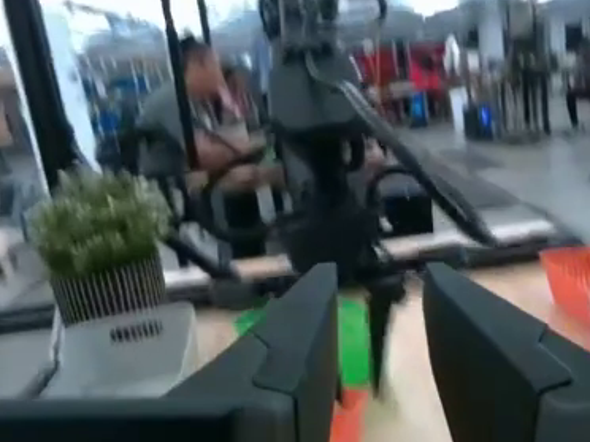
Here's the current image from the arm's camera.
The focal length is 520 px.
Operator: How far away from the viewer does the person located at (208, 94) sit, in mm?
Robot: 2531 millimeters
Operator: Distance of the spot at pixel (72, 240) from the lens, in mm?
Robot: 611 millimeters
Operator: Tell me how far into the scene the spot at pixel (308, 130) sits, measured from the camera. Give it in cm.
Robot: 32.6 centimeters
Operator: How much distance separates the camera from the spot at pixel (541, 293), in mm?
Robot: 655 millimeters
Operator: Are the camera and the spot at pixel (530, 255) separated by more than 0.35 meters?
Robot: yes
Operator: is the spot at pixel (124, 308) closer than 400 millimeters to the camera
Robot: no
